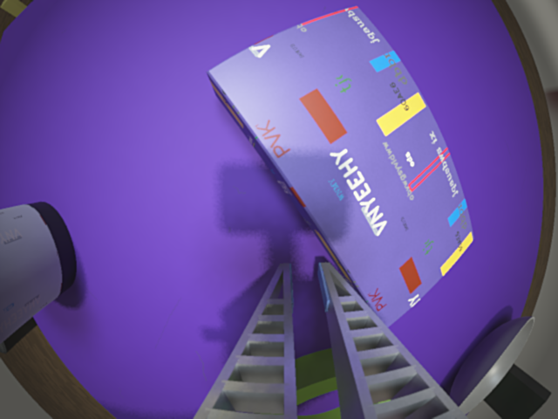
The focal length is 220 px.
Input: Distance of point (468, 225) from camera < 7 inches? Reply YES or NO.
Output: YES
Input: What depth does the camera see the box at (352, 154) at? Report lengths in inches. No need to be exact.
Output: 3 inches
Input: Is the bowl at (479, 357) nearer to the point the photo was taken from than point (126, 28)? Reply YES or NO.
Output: NO
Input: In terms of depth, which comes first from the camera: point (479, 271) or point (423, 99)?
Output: point (423, 99)
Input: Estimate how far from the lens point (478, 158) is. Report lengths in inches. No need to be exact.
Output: 5 inches
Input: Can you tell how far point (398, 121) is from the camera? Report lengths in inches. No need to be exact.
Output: 3 inches
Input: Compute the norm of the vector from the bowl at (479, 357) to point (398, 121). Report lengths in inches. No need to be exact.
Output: 11 inches
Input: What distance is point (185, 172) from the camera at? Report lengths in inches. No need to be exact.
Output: 4 inches
